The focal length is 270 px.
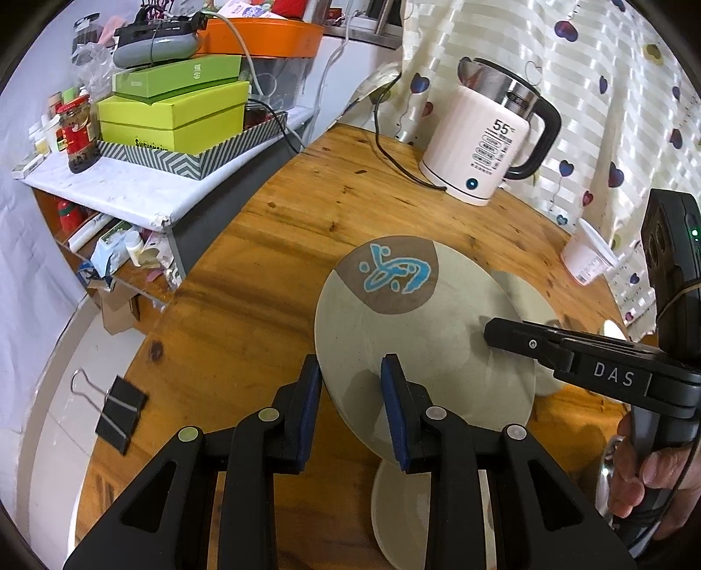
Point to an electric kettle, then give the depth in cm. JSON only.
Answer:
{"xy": [486, 149], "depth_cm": 32.1}

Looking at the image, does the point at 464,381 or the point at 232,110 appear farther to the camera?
the point at 232,110

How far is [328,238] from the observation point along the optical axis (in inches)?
10.25

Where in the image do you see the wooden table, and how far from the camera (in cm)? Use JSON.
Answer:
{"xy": [272, 281], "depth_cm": 21.6}

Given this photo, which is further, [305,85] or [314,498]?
[305,85]

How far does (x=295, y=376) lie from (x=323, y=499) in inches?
3.38

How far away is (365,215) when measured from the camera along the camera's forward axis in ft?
0.98

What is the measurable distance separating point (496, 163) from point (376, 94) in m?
0.32

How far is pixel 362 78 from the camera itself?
456 millimetres

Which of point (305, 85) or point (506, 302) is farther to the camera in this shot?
point (305, 85)

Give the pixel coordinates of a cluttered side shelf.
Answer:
[114,193]

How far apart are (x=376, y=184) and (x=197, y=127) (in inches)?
10.25

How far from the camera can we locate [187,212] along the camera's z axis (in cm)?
28.7

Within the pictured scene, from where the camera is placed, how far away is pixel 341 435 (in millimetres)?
158

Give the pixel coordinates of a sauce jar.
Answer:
(79, 136)

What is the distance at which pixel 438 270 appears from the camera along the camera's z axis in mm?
175

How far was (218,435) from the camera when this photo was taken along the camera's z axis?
7.0 centimetres

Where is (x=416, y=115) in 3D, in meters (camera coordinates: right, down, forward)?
(0.144, -0.375, 0.462)

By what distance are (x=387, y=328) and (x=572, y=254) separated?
461 millimetres

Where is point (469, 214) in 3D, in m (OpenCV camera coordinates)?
(0.187, -0.122, 0.373)

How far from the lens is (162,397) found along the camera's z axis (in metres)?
0.14

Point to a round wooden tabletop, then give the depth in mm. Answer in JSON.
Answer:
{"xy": [307, 228], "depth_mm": 262}
